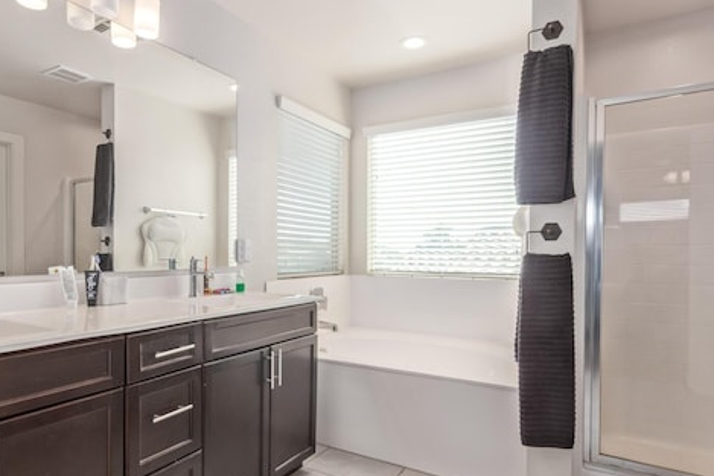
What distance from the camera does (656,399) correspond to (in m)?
2.51

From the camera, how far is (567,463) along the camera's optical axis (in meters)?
1.92

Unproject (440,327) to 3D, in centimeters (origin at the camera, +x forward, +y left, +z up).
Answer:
(319, -58, -64)

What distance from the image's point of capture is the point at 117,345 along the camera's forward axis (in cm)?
127

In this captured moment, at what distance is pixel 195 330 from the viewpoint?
1.53 metres

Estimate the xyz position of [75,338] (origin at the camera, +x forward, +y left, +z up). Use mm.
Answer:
(1153, 772, -275)

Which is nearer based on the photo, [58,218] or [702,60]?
[58,218]

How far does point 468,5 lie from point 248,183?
5.00ft

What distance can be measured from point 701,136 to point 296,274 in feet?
7.86

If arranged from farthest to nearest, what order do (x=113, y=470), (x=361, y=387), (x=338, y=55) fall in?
(x=338, y=55), (x=361, y=387), (x=113, y=470)

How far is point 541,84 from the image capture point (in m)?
1.91

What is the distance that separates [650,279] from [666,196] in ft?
1.49

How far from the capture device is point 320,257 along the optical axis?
3.25m

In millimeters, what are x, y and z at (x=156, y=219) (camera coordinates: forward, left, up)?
(2023, 948, 85)

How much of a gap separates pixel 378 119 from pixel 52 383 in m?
2.91

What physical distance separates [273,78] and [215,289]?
136 cm

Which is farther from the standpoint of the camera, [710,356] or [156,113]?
[710,356]

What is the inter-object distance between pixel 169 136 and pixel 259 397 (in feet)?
4.27

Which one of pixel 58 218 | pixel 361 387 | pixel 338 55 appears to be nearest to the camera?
pixel 58 218

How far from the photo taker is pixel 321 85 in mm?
3237

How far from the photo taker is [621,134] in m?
2.54

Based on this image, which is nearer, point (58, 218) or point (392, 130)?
point (58, 218)

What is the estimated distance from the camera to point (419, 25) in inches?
104
